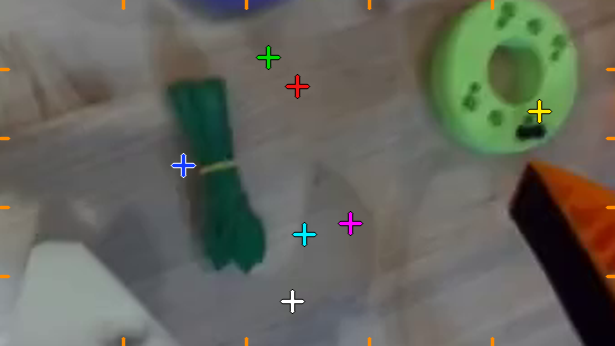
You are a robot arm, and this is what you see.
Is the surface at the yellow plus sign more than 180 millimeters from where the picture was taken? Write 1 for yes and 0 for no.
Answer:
1
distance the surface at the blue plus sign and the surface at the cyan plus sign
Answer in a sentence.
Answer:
The vector from the surface at the blue plus sign to the surface at the cyan plus sign has a length of 78 millimeters.
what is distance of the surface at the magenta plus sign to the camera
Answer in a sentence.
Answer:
The surface at the magenta plus sign lies at roughly 381 millimeters from the camera.
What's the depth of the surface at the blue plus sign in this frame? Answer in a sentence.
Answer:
In camera coordinates, the surface at the blue plus sign has a depth of 347 millimeters.
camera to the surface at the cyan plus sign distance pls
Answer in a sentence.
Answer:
The distance between the lens and the surface at the cyan plus sign is 370 millimeters.
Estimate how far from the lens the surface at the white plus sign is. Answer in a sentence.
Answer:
Relative to the camera, the surface at the white plus sign sits at a depth of 363 millimeters.
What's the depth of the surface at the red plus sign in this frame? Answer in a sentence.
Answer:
From where the picture was taken, the surface at the red plus sign is about 379 millimeters away.
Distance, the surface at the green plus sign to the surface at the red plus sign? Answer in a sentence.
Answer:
The Euclidean distance from the surface at the green plus sign to the surface at the red plus sign measures 23 millimeters.
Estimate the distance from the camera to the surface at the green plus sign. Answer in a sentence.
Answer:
By my estimate, the surface at the green plus sign is 375 millimeters from the camera.
